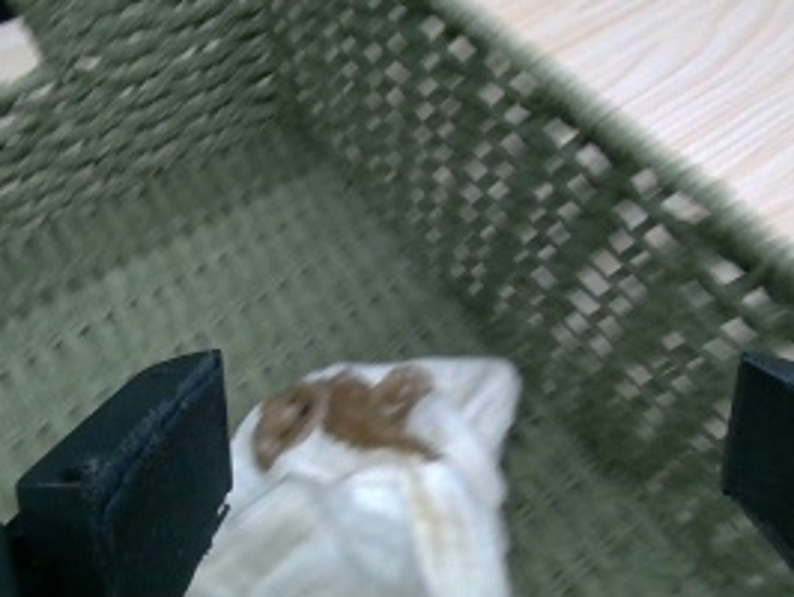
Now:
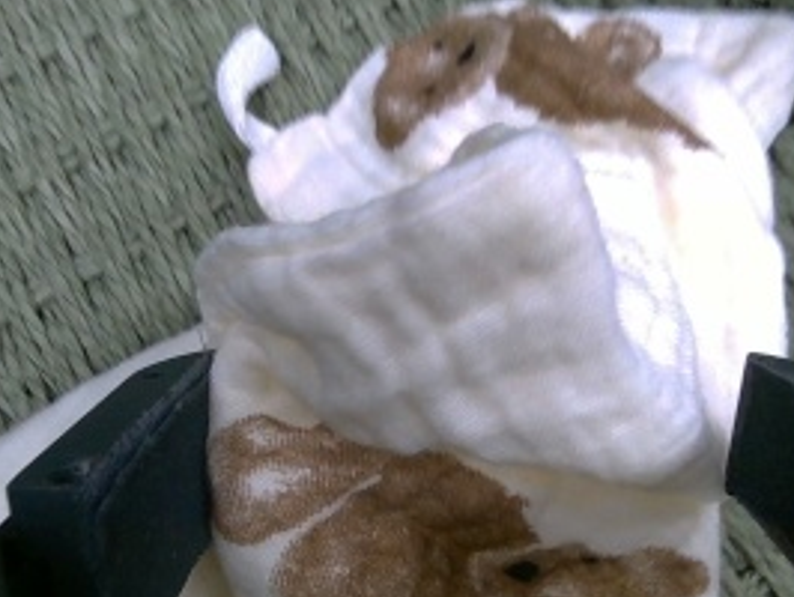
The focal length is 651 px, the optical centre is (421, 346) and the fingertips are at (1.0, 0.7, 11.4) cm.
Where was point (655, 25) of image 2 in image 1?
[429, 368]
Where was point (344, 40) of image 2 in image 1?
[237, 395]
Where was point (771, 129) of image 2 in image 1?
[496, 433]
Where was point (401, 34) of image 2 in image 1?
[275, 385]
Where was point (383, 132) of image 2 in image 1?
[260, 461]
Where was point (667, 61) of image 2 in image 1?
[434, 393]
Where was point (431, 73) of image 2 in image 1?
[286, 422]
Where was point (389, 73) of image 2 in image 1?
[262, 422]
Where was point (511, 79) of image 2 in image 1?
[330, 424]
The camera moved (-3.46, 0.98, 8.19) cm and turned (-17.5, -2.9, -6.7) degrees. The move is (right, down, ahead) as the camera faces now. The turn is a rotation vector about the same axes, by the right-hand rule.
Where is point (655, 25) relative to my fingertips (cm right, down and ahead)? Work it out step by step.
Same point in image 1: (429, 368)
Lens distortion: small
Corrected for the turn = (429, 368) rotated by (17.5, 2.9, 6.7) degrees = (472, 168)
Disparity in x = 472 - 655 = -183 px
Pixels from centre = 472 - 421 = 51 px
Depth = (focal length · move right - pixels from centre · move ahead) / disparity = (651 · (-3.46) - 51 · 8.19) / (-183) = (-2252.46 - 417.69) / (-183) = -2670.15 / (-183) = 14.6 cm
Right of the camera = (x - centre x) · depth / focal length = (655 - 421) · 14.6 / 651 = 5.2 cm
Down from the camera = (y - centre y) · depth / focal length = (25 - 346) · 14.6 / 651 = -7.2 cm
Offset = (right, down, depth) - fingertips = (5.2, -7.2, 14.6) - (1.0, 0.7, 11.4) = (4.2, -7.9, 3.2) cm
Would the fingertips close on that exact spot? no
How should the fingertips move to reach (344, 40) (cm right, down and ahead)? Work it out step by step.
Same point in image 1: (237, 395)
Lens distortion: small
Corrected for the turn = (237, 395) rotated by (17.5, 2.9, 6.7) degrees = (275, 174)
Disparity in y = 174 - 40 = 134 px
Pixels from centre = 174 - 346 = -172 px
Depth = (focal length · move down - pixels from centre · move ahead) / disparity = (651 · 0.98 - (-172) · 8.19) / 134 = (637.98 - (-1408.68)) / 134 = 2046.66 / 134 = 15.3 cm
Right of the camera = (x - centre x) · depth / focal length = (344 - 421) · 15.3 / 651 = -1.8 cm
Down from the camera = (y - centre y) · depth / focal length = (40 - 346) · 15.3 / 651 = -7.2 cm
Offset = (right, down, depth) - fingertips = (-1.8, -7.2, 15.3) - (1.0, 0.7, 11.4) = (-2.8, -7.9, 3.9) cm
Would the fingertips close on that exact spot? no
